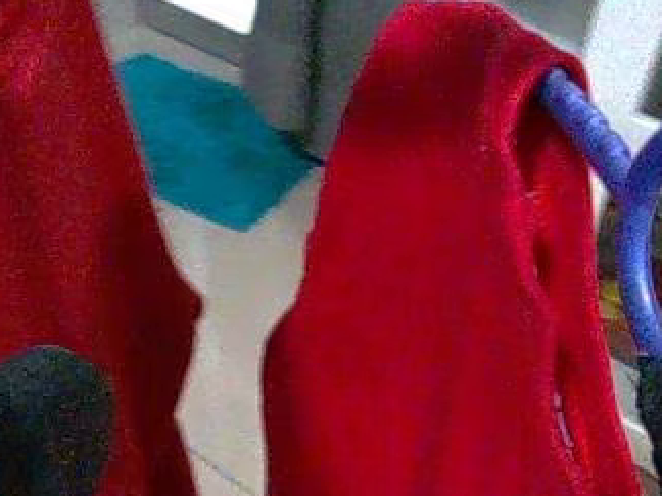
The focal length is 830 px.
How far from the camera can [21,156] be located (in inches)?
8.45

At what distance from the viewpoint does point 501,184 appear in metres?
0.17

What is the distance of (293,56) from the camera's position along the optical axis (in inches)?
47.52

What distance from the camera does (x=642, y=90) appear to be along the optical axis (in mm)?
742

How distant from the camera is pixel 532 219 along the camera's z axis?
17.2 cm

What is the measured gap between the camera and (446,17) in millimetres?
219

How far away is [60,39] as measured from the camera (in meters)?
0.25
